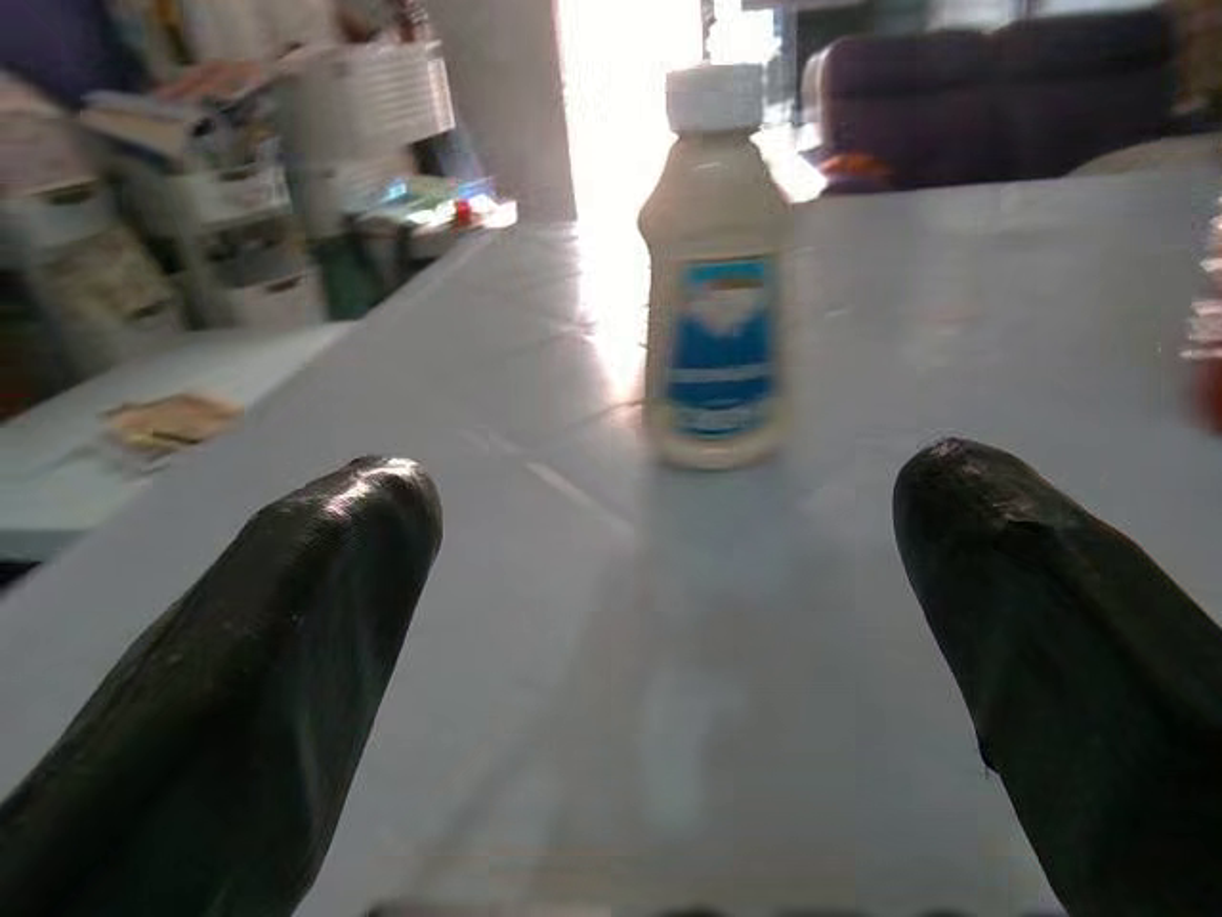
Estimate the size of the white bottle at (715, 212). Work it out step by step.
Real size ≈ 14.1 cm
Edge pixels: (715, 65), (715, 469)
Size in pixels = 469 - 65 = 404 px
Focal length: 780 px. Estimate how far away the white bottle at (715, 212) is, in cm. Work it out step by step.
Distance from the camera = focal length × real size / size in pixels = 780 × 14.1 / 404 = 27.2 cm
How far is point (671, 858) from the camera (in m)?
0.159
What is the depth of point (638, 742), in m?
0.188
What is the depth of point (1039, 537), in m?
0.073
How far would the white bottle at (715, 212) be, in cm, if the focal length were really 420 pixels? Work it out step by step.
Distance from the camera = focal length × real size / size in pixels = 420 × 14.1 / 404 = 14.7 cm
